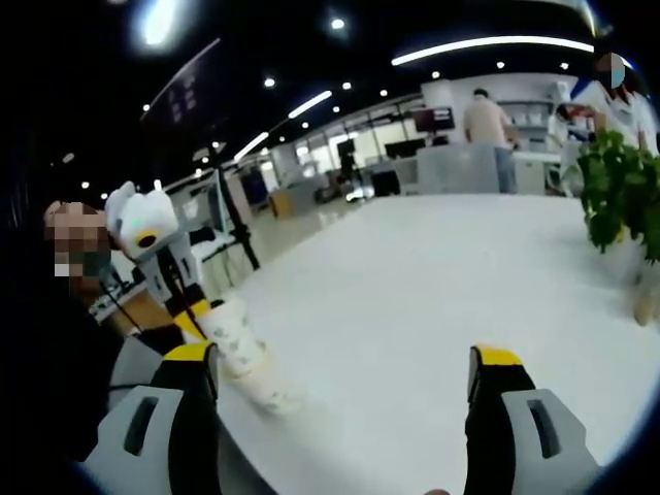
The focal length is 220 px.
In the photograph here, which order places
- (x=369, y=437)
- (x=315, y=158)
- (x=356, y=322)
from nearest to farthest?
(x=369, y=437) → (x=356, y=322) → (x=315, y=158)

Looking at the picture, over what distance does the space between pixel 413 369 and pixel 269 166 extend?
589.0cm

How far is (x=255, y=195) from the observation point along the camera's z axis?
17.386 feet

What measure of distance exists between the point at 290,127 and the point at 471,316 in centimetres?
609.1

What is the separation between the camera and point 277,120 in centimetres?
451.0

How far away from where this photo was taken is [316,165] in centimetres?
547.6

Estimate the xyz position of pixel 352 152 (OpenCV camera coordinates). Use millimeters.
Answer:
(260, -2279, 4643)

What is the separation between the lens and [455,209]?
783 mm

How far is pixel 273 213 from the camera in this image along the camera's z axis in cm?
527.4

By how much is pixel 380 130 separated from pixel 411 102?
1.19 m

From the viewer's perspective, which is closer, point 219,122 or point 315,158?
point 219,122

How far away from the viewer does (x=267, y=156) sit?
5130 millimetres

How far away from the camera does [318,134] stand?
525.5 centimetres

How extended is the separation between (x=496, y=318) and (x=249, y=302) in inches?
23.24

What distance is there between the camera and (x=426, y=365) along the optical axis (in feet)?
0.86

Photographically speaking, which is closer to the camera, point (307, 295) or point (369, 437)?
point (369, 437)

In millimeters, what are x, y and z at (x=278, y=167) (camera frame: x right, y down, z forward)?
(-1633, -2232, 5344)

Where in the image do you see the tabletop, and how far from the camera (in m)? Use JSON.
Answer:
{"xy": [432, 299], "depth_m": 0.386}
